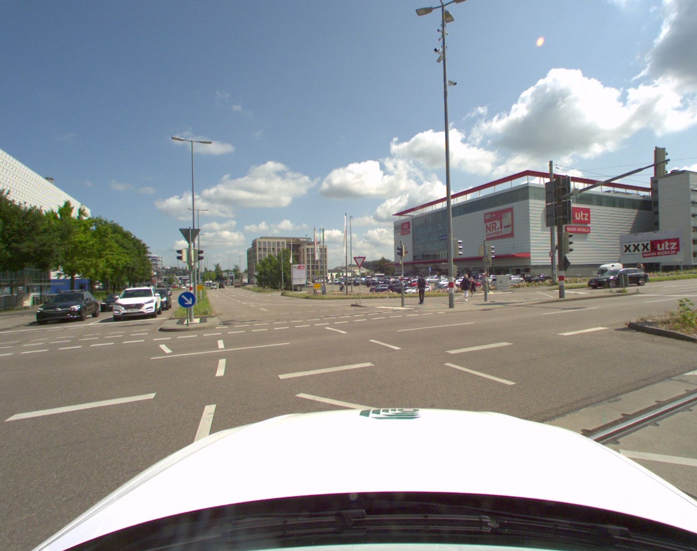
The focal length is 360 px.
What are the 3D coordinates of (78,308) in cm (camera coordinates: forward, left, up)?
(2115, 1430, -172)

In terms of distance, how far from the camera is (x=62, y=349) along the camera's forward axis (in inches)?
420

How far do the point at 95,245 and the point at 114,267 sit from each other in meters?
14.6

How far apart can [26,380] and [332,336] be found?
19.5 feet

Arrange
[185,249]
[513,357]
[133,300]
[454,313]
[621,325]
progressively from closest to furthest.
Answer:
1. [513,357]
2. [621,325]
3. [454,313]
4. [185,249]
5. [133,300]

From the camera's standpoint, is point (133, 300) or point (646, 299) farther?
point (133, 300)

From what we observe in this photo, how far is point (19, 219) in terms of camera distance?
32.8 metres

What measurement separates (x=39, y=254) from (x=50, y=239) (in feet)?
10.8

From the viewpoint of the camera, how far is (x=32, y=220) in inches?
1313

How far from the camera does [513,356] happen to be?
598cm

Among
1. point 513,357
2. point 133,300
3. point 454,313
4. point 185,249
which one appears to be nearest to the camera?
point 513,357

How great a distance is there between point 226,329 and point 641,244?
57.2 m

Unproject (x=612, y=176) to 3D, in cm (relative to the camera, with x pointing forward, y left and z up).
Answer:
(1492, -1175, 430)

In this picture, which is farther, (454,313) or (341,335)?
(454,313)

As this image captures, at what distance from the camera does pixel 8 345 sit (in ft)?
41.5

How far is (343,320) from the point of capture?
13.7 m

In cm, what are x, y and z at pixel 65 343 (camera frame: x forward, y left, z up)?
(1210, 854, -204)

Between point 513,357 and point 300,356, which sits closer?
point 513,357

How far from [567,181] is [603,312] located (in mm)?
9236

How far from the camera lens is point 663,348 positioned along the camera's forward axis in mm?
5765

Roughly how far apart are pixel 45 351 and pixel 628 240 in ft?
205

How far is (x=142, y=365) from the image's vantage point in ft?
25.0

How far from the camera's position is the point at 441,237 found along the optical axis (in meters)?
17.1
